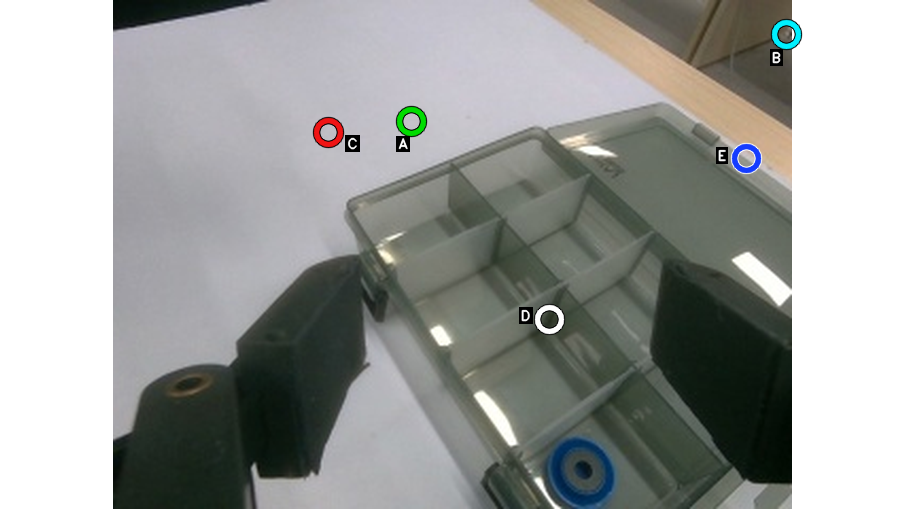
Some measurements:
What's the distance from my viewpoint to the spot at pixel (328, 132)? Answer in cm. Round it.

33 centimetres

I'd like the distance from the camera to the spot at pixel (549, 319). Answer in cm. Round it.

24 centimetres

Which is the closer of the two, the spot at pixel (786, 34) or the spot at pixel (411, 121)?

The spot at pixel (411, 121)

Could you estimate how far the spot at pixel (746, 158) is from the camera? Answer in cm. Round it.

34 centimetres

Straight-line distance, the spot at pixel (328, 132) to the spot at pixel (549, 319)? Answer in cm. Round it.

21 centimetres

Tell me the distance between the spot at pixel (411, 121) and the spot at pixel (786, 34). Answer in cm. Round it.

204 centimetres

